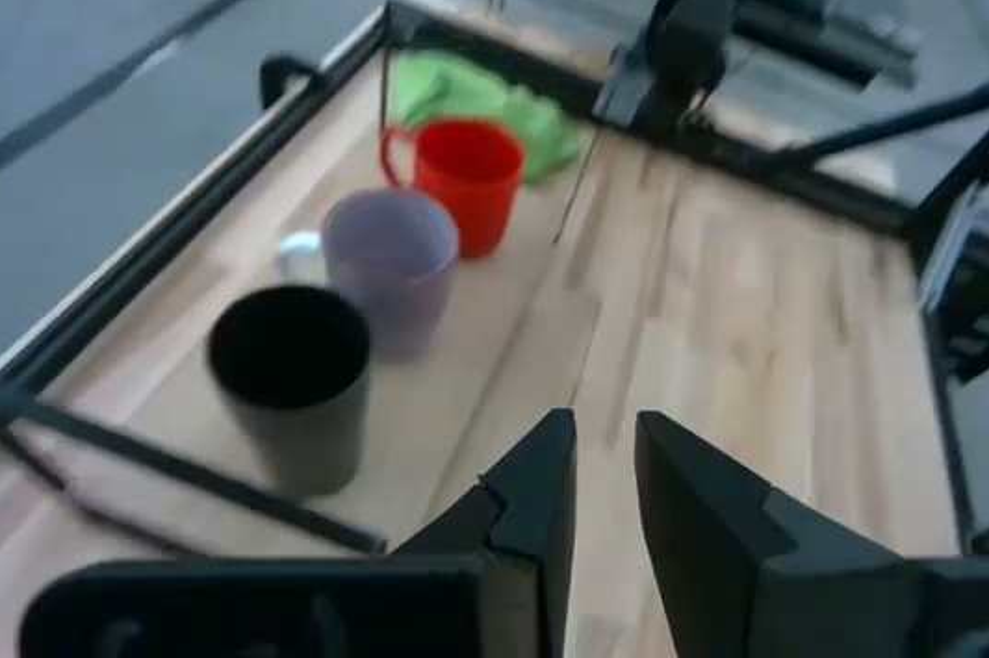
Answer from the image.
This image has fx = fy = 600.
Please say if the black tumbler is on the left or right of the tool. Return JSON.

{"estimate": "left"}

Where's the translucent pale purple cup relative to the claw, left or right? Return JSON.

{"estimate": "left"}

